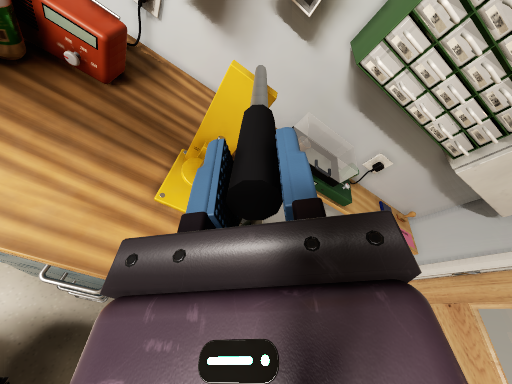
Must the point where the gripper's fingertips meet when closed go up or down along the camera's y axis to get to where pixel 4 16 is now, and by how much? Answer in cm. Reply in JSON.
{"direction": "up", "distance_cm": 28.8}

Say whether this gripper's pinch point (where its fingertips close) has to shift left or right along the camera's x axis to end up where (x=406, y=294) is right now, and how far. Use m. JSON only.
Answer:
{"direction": "right", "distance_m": 0.036}

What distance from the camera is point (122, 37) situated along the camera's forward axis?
46.6 centimetres

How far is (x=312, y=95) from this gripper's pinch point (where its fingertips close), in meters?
0.655

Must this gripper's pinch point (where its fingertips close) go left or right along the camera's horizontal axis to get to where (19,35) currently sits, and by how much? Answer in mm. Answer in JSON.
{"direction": "left", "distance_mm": 463}

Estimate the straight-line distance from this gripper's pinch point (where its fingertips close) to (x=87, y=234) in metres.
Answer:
0.393

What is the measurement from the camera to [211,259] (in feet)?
0.213

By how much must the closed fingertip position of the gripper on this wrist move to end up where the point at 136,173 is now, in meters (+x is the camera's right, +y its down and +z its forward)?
(-0.266, -0.020, 0.327)

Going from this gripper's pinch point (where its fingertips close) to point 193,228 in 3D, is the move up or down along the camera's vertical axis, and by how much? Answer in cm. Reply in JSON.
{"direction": "down", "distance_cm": 3.6}

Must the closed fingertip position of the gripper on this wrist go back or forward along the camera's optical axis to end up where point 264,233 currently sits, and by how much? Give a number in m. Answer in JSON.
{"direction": "back", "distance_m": 0.063}

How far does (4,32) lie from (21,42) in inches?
1.38

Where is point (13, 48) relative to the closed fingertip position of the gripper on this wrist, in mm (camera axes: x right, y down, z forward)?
(-477, -261, 274)

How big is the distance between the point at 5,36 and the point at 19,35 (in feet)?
0.083

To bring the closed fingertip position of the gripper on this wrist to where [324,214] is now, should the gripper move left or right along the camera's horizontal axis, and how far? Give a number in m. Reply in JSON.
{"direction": "right", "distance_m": 0.024}

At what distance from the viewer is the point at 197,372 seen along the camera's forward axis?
48 mm

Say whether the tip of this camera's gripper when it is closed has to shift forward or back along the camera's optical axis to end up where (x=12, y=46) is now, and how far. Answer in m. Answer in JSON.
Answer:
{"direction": "forward", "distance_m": 0.270}

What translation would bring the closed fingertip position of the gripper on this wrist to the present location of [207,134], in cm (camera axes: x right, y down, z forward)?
(-10.3, -10.1, 30.7)

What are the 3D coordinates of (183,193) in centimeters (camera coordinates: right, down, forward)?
(-17.1, 0.4, 48.3)

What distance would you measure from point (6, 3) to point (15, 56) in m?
0.096

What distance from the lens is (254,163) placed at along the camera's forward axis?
0.101 m
